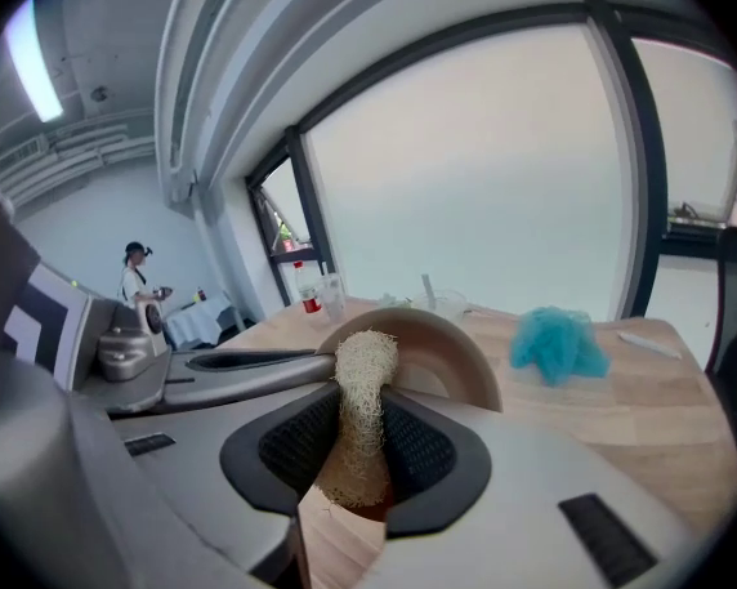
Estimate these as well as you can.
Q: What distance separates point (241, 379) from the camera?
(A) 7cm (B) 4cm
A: (A)
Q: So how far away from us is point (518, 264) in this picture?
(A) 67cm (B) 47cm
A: (A)
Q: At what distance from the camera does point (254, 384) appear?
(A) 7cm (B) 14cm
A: (A)
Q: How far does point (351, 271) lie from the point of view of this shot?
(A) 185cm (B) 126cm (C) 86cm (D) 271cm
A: (B)
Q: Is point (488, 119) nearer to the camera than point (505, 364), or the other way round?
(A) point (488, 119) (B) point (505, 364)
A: (B)
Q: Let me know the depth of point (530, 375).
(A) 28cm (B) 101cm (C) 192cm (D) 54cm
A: (A)
